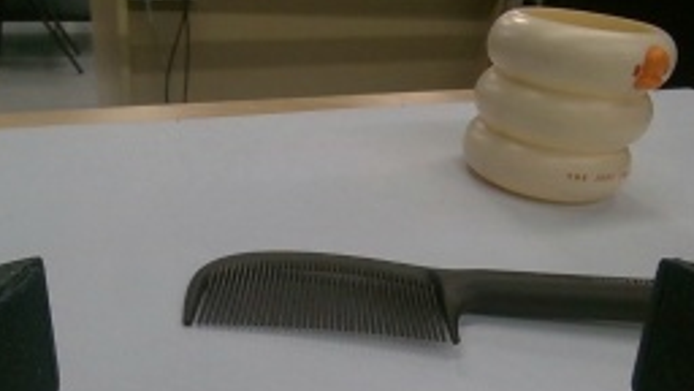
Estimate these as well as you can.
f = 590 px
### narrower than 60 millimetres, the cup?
No

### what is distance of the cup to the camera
Around 314 millimetres

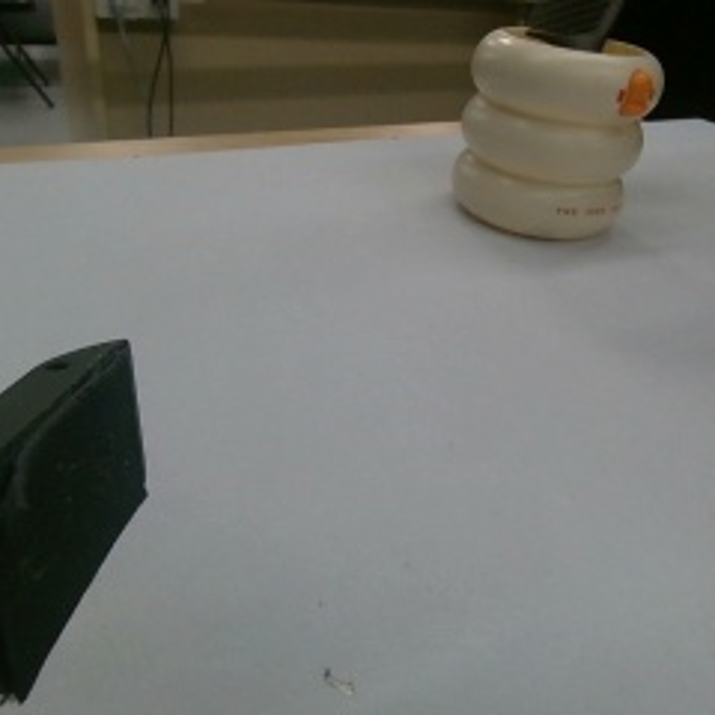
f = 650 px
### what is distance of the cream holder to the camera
Around 327 millimetres

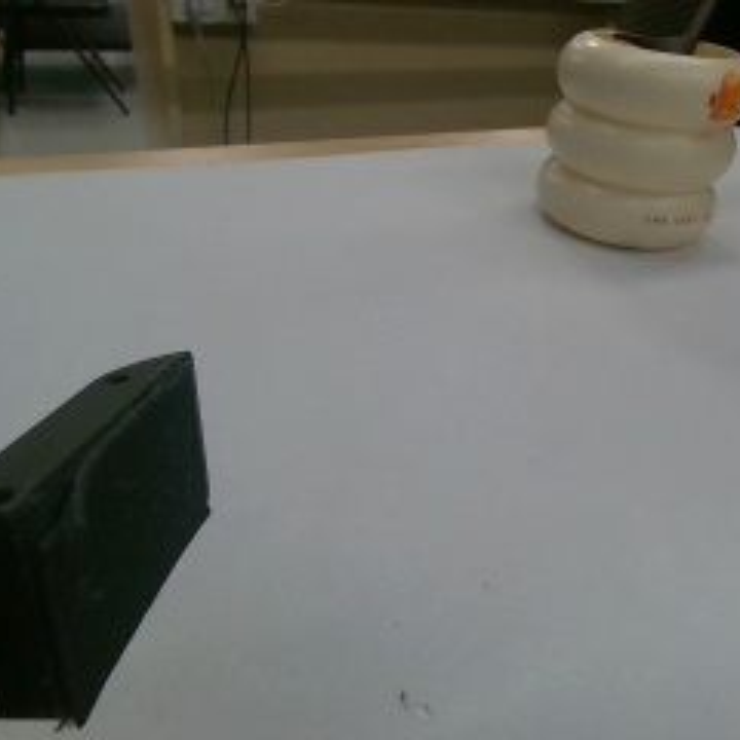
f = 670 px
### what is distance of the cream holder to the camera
Around 324 millimetres

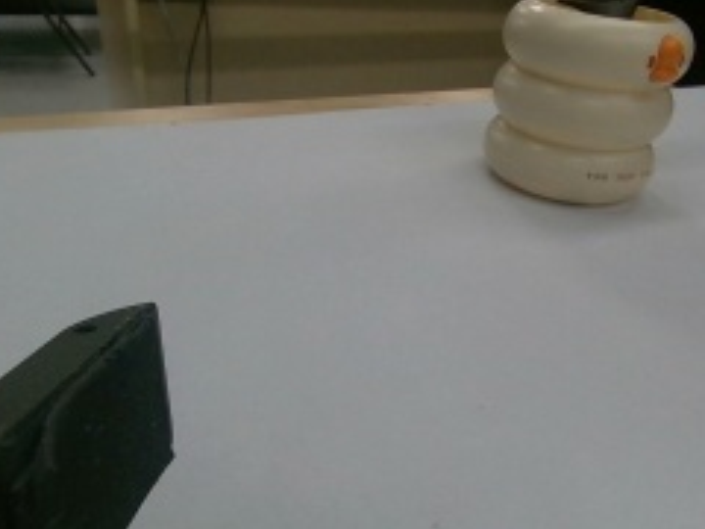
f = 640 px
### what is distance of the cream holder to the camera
Around 323 millimetres

